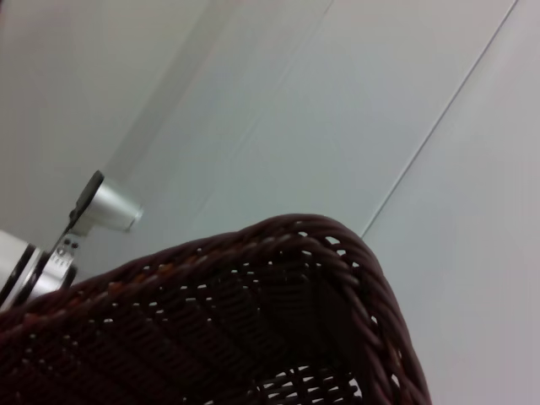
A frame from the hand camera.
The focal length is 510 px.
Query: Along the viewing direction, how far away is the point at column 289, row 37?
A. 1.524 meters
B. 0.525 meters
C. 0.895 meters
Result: C
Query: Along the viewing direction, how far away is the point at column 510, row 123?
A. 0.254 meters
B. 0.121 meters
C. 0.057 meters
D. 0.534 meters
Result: D
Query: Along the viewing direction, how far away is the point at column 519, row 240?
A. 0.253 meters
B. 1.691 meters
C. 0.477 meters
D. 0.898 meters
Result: C
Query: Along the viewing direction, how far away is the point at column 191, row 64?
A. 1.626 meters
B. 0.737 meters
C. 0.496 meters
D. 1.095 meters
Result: D
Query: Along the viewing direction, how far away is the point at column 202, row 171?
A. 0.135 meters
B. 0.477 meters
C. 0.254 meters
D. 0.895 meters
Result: D
